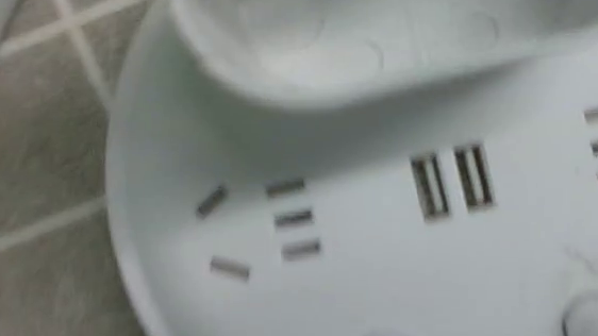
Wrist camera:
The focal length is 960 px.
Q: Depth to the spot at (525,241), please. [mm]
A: 186 millimeters
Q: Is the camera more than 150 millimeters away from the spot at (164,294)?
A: yes
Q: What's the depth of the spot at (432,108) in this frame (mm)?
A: 185 millimeters
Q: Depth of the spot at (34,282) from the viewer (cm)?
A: 22.0 centimeters
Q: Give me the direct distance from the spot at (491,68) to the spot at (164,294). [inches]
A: 3.1 inches
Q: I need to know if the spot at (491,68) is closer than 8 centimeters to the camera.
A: no
